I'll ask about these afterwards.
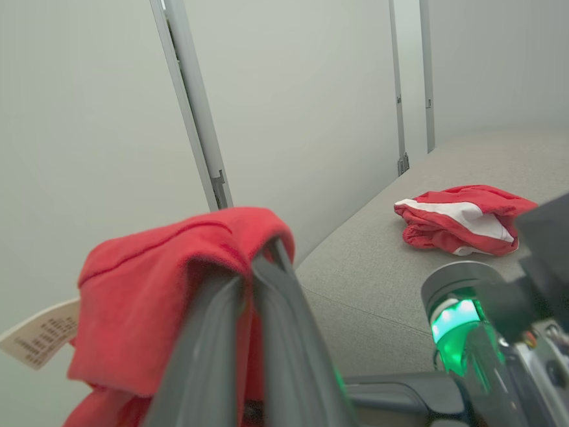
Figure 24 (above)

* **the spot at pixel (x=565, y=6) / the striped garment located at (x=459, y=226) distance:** 108.1 cm
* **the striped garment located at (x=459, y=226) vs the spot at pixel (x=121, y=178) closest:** the striped garment located at (x=459, y=226)
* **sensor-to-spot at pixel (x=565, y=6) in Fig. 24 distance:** 99.5 cm
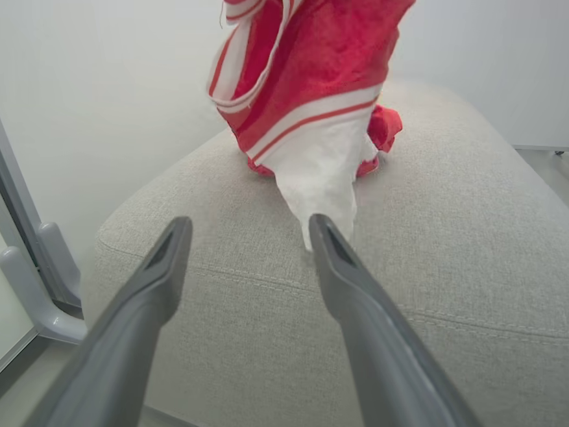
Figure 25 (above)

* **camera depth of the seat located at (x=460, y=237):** 28.9 cm
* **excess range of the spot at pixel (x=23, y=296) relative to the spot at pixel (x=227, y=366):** 21.9 cm
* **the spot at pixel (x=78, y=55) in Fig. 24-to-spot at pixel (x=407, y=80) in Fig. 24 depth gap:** 97.1 cm
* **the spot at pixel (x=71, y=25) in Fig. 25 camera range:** 54.4 cm
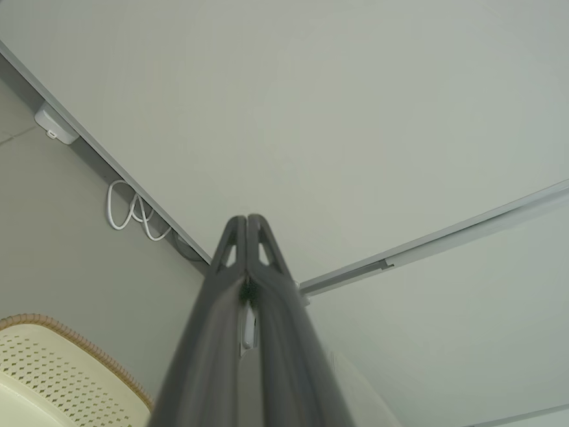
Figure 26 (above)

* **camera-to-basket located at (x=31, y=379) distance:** 42.0 cm
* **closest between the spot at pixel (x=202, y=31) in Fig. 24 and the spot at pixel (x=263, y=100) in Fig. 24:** the spot at pixel (x=202, y=31) in Fig. 24
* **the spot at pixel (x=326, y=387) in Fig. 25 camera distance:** 27.3 cm
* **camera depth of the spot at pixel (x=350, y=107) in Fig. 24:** 117.9 cm
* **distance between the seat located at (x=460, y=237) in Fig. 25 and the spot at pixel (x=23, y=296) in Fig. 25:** 66.6 cm
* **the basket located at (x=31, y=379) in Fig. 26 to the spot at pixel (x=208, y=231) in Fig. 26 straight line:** 48.7 cm
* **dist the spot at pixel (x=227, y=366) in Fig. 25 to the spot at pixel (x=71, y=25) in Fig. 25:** 65.4 cm
